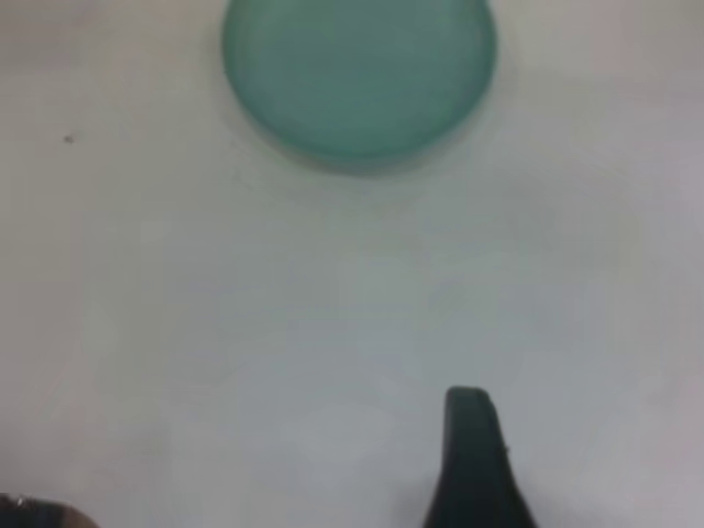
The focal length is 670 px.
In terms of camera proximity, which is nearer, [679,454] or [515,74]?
[679,454]

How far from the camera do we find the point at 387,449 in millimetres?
424

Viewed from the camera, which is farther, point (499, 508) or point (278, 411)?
point (278, 411)

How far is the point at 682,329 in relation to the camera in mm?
444

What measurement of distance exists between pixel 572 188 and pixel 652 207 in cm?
5.6

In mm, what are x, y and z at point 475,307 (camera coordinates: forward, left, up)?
(452, -88, -26)

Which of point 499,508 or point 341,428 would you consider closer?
point 499,508

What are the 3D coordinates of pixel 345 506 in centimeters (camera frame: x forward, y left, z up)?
(41.4, 0.0, -14.6)

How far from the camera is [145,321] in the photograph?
0.453 m

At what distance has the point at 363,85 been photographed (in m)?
0.504

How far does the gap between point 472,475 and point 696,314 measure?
0.413 m

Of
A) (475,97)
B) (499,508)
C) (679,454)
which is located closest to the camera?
(499,508)

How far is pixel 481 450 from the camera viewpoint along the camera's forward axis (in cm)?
10.0

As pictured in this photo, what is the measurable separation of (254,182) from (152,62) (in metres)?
0.132

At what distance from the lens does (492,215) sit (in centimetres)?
47.3

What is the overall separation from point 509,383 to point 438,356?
0.048 meters

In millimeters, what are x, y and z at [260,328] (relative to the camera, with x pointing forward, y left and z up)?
(450, 58, -40)

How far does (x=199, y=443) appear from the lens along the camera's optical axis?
0.427 metres

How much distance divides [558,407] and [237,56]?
13.33 inches

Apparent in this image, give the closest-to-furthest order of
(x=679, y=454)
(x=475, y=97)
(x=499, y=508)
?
1. (x=499, y=508)
2. (x=679, y=454)
3. (x=475, y=97)

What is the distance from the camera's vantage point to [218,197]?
0.481 metres

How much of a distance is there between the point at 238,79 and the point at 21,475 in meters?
0.306

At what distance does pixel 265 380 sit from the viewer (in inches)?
17.29
